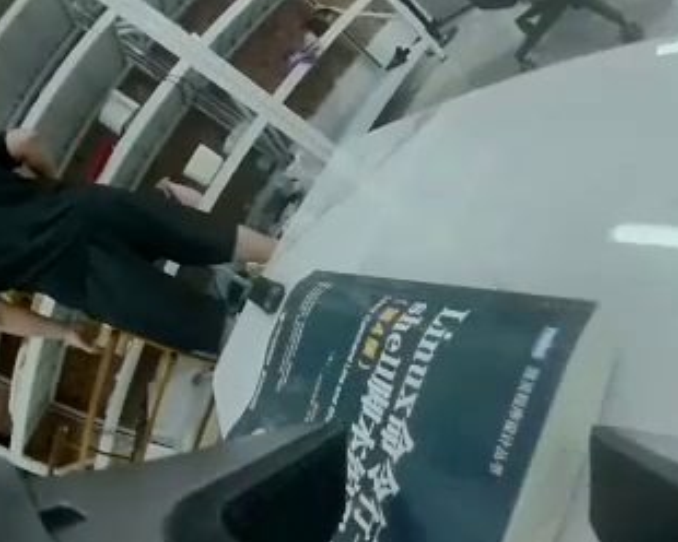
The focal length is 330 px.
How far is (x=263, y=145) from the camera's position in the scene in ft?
6.872

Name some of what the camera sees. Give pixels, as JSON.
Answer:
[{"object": "book", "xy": [418, 440]}]

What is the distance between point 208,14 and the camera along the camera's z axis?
1.839 m

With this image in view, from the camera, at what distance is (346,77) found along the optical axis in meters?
2.191

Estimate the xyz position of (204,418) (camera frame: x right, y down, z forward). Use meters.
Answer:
(-0.668, 0.681, 1.571)

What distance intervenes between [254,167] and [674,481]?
2303mm

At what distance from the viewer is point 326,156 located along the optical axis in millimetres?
1601

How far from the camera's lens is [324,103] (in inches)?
86.59

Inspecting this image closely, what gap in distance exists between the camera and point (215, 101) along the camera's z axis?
193.2 cm

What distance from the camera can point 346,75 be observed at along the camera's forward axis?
7.181ft

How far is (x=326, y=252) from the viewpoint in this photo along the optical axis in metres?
0.420

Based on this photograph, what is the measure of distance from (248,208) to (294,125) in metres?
0.811

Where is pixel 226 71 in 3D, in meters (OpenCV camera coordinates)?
(-0.537, -0.847, 1.384)
